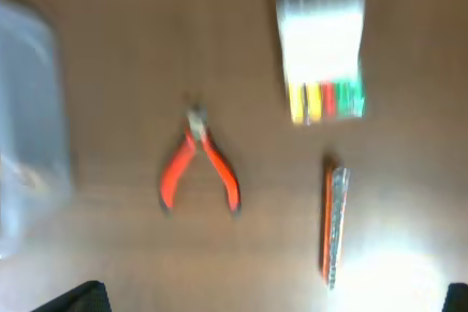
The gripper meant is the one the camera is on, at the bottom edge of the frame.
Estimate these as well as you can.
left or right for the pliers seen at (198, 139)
Compared with the jaws, the pliers seen at (198, 139) are off to the left.

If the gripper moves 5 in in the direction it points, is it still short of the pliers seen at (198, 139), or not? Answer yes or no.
Yes.

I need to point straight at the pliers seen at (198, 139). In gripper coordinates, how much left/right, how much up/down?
To center the pliers seen at (198, 139) on the tool axis, the gripper moves 2.8 in left and 1.4 in down.

